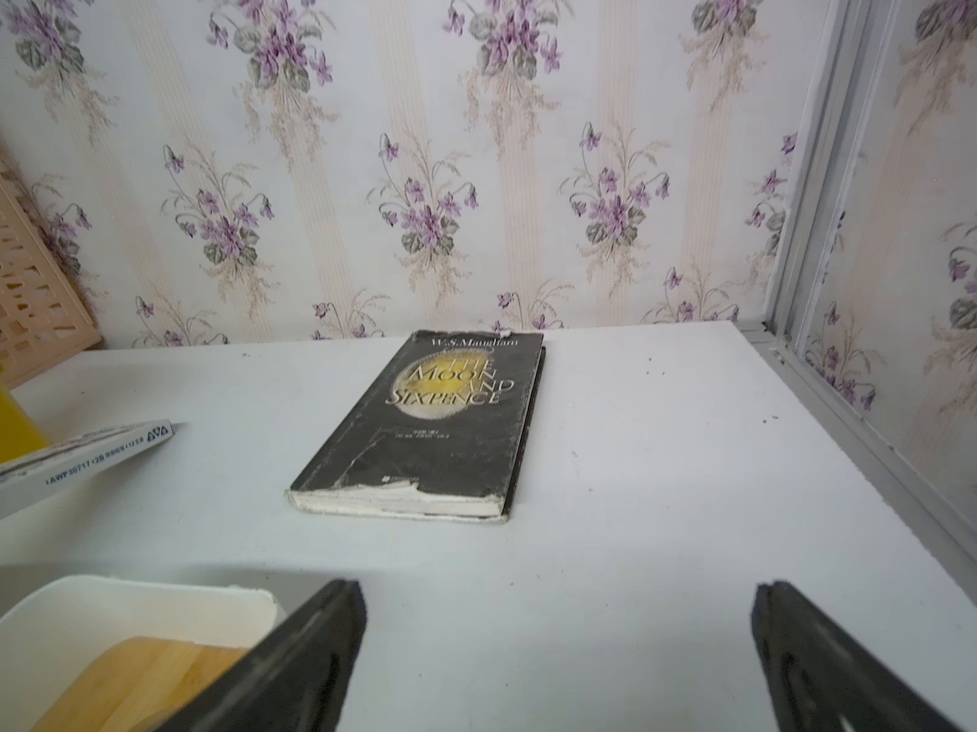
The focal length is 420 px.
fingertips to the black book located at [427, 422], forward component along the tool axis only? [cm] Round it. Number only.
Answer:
22
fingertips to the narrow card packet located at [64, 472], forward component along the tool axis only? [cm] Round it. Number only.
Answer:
15
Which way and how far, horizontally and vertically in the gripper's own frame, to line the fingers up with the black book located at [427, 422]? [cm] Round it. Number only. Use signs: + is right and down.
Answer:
[-10, 10]
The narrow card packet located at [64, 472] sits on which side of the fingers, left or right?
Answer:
left
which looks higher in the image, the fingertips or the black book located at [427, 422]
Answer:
the black book located at [427, 422]
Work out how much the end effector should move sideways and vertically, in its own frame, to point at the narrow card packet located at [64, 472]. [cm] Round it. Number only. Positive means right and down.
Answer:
[-32, 9]
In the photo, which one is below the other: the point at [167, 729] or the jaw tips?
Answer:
the point at [167, 729]
